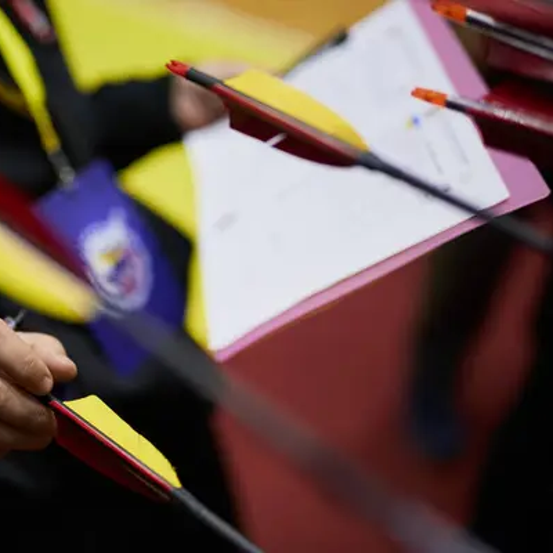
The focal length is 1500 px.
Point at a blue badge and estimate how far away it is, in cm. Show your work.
Location: (116, 256)
Opposite edges: (80, 173), (147, 355)
Span in the image = sqrt((147 - 80)^2 + (355 - 173)^2) = 194 px
Physical span ≈ 10.2 cm
Depth = focal length * physical span / span in the image = 1500 * 10.2 / 194 = 78.9 cm
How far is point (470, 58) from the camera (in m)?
0.782
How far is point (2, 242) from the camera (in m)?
0.689
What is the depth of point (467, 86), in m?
0.772
